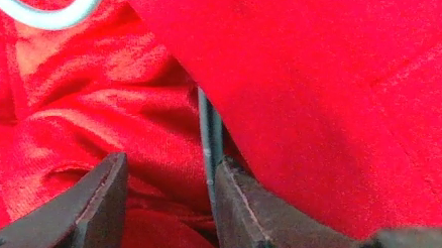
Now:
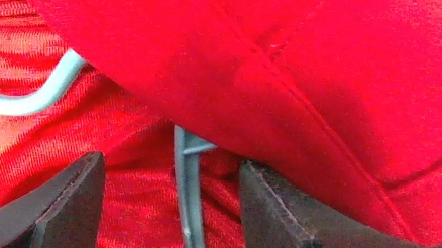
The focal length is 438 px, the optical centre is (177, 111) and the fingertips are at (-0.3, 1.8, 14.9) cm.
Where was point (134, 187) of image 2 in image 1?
[157, 104]
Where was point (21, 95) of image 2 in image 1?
[56, 9]
